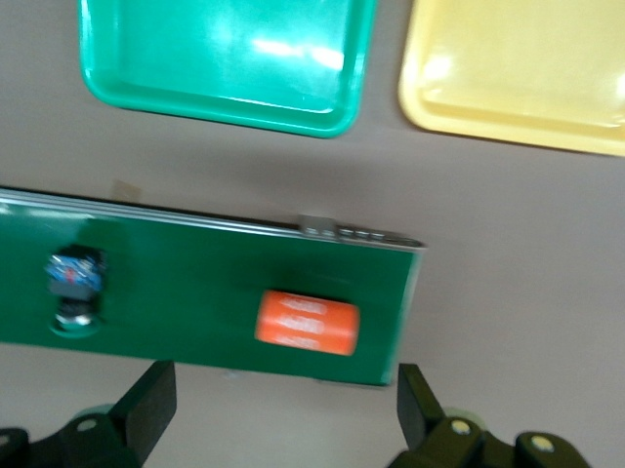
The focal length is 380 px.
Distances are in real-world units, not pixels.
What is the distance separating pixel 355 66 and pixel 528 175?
21.2 centimetres

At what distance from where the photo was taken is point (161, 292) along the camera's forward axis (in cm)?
35.6

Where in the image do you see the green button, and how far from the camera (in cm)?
[77,283], 33.2 cm

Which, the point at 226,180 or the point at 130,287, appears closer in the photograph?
the point at 130,287

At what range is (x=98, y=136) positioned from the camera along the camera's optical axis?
1.247 feet

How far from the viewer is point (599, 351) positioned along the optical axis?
0.457 m

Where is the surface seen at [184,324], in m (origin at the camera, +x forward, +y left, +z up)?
(0.366, 0.127, -0.086)

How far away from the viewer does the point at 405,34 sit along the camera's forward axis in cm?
34.9

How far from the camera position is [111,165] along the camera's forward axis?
0.389 metres

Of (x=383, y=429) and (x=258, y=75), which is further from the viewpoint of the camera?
(x=383, y=429)

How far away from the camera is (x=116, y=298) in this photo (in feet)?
1.175

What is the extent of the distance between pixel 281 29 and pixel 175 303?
276mm

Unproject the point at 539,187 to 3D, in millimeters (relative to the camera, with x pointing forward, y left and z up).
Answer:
(394, -236, 50)

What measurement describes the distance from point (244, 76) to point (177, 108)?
7.1 centimetres

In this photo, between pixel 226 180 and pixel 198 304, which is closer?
pixel 198 304

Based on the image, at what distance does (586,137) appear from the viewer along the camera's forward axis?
0.358m

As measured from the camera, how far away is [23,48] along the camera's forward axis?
35.5 cm

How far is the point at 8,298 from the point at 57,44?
247 millimetres
